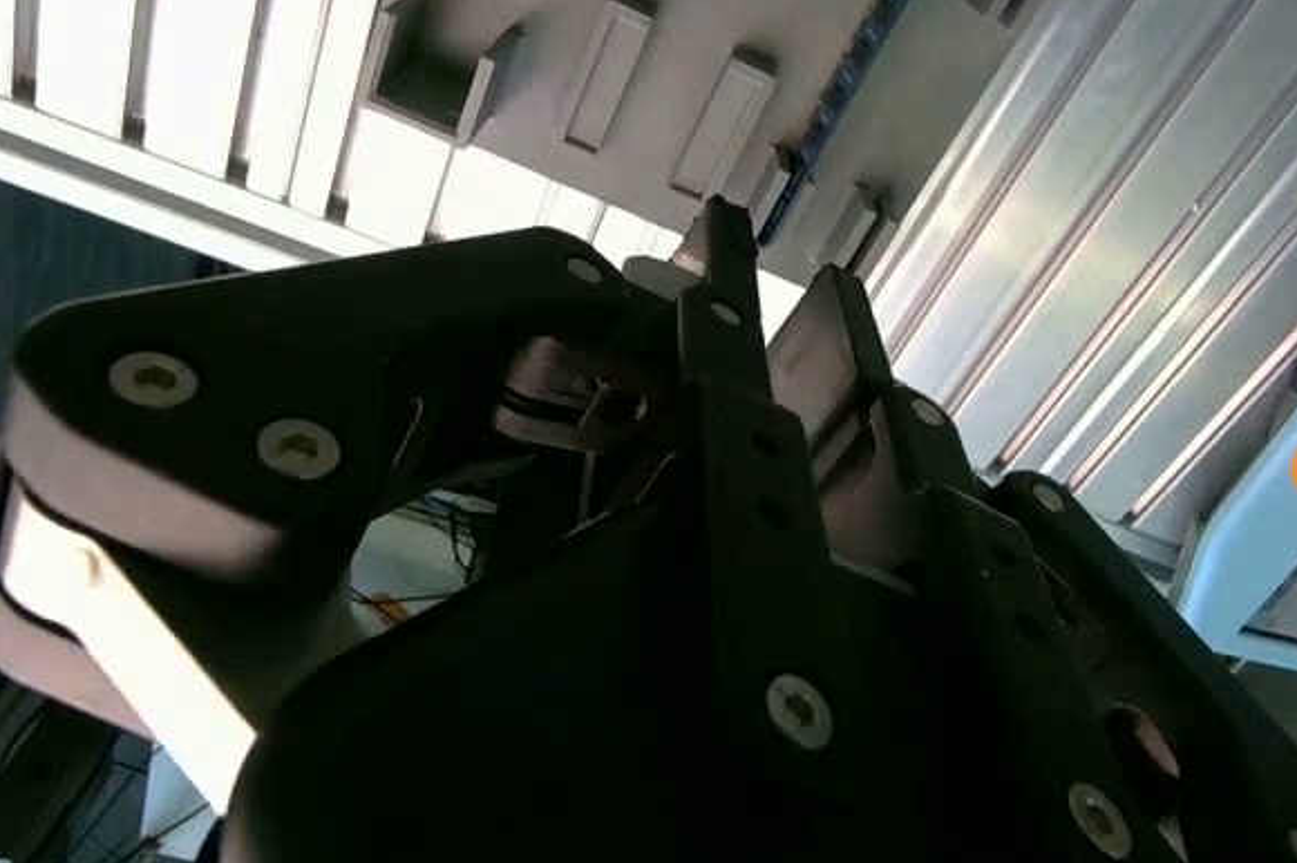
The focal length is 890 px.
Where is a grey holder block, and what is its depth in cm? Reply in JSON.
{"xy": [446, 95], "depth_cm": 31.3}
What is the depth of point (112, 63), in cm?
32.9
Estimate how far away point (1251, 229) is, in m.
0.36
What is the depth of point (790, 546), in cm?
8.4
